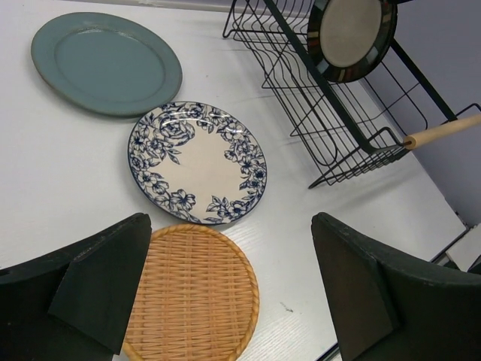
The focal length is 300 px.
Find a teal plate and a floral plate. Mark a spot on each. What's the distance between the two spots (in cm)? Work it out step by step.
Teal plate: pixel (102, 60), depth ≈ 47.1 cm
Floral plate: pixel (198, 162), depth ≈ 45.6 cm
Gap across the image ≈ 22.8 cm
Depth gap = 47.1 - 45.6 = 1.5 cm
Distance = √(gap across the image² + depth gap²) = √(22.8² + 1.5²) = 22.8 cm
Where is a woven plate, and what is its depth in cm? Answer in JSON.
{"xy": [196, 308], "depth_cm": 35.2}
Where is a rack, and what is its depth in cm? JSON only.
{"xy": [346, 124], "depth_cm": 42.4}
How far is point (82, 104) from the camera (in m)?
0.411
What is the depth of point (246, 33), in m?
0.681
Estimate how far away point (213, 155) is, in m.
0.473
